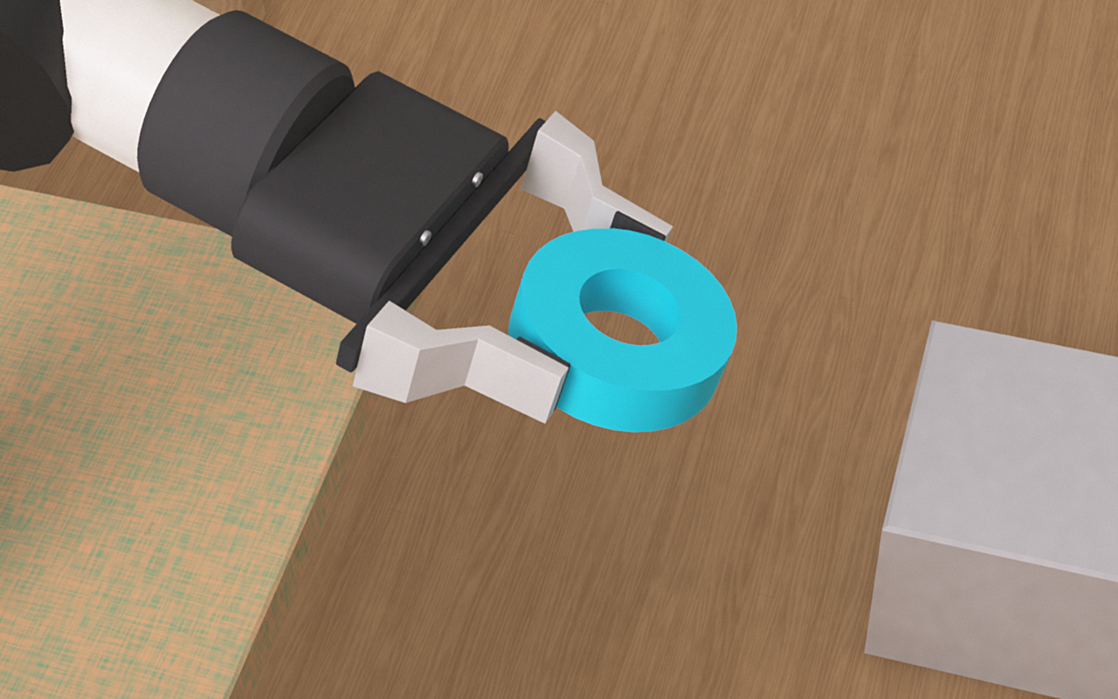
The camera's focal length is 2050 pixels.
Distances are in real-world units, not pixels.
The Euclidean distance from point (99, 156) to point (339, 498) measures 0.59 m.
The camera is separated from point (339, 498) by 2.14 m.
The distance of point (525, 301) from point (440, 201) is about 0.04 m.
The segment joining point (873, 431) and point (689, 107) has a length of 0.51 m.
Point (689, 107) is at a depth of 2.46 m.
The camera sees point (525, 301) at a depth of 0.62 m.
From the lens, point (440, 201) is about 0.63 m away.
